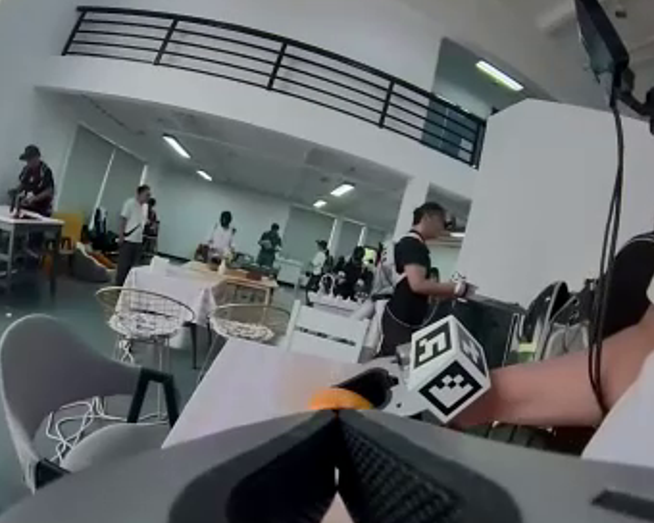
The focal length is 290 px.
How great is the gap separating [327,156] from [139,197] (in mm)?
3034

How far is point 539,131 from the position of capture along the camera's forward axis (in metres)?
2.746

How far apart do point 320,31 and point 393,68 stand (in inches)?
45.27

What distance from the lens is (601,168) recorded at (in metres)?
1.983

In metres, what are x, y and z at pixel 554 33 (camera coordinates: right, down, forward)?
(4.135, -4.258, 3.660)

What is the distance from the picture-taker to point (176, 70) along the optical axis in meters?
3.001

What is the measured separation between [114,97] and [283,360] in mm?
3991

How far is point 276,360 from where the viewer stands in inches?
35.26

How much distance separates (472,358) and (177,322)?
5.487 feet

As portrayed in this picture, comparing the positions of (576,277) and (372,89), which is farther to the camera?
(372,89)

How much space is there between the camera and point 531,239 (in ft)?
8.833

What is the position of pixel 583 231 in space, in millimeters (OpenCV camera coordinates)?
(2331, -289, 2103)

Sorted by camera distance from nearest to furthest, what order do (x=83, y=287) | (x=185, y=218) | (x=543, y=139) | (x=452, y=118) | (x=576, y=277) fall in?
(x=576, y=277)
(x=543, y=139)
(x=83, y=287)
(x=452, y=118)
(x=185, y=218)

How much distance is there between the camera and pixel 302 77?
3.407 m

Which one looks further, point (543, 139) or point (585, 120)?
point (543, 139)

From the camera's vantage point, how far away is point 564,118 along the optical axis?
94.67 inches

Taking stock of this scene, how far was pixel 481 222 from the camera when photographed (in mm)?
3551

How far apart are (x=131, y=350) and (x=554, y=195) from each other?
4.185m

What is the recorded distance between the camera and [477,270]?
3.460m

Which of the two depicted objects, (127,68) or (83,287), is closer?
(127,68)

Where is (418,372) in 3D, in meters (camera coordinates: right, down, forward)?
(0.094, 0.114, 0.278)

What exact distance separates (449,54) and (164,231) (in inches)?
281.88

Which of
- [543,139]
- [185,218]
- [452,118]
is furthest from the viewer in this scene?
[185,218]
